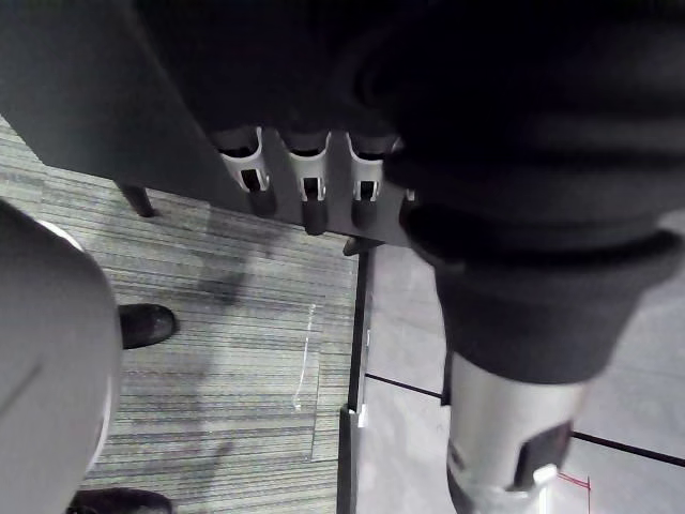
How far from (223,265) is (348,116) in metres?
0.57

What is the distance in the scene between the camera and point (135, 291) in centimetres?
54.0

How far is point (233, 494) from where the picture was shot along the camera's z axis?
0.59 m

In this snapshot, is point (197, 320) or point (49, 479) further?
point (197, 320)

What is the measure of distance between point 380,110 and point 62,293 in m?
0.11

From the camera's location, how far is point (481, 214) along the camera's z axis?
0.06 m

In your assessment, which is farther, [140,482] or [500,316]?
[140,482]

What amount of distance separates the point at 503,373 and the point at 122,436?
0.65 meters

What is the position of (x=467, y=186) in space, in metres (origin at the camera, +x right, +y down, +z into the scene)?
(0.022, -0.015, 0.061)

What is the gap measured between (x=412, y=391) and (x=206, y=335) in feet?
1.22

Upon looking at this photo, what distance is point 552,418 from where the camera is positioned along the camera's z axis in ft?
0.32

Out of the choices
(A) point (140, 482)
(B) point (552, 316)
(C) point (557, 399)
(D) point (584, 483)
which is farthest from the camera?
(A) point (140, 482)

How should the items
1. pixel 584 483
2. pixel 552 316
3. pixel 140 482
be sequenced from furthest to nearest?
pixel 140 482, pixel 584 483, pixel 552 316

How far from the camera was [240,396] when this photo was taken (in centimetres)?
59.7

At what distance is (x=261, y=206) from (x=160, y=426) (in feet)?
1.80

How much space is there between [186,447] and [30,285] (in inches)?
23.24

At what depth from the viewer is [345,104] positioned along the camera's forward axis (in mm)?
74

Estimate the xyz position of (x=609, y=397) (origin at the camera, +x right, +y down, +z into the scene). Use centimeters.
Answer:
(21.9, 10.9, 27.7)

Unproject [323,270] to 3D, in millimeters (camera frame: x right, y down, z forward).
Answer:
(-57, 3, 672)

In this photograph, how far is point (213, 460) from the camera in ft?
1.89

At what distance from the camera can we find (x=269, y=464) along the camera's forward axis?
609 mm

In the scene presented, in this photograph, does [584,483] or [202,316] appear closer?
[584,483]

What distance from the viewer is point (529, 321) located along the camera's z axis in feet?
0.23
